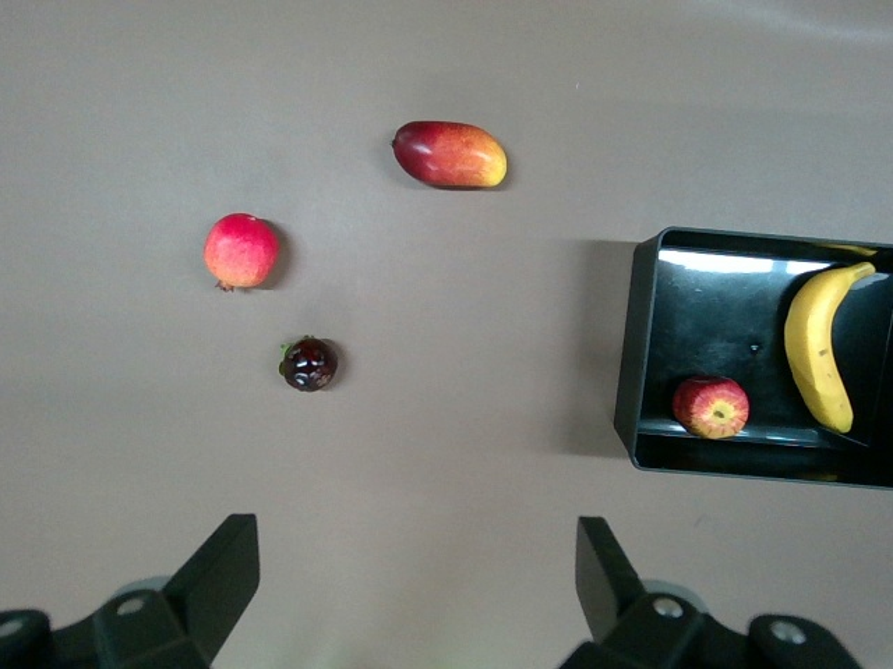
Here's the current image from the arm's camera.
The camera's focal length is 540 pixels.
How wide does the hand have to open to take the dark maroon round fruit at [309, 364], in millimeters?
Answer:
59 millimeters
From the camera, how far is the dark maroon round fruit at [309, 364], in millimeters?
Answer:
591 millimeters
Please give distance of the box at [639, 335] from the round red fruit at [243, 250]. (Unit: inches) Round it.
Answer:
16 inches
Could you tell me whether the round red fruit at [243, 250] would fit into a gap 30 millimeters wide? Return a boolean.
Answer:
false
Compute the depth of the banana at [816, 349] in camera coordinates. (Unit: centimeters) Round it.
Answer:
58 centimeters
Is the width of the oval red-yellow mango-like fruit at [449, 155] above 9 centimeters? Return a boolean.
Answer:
false
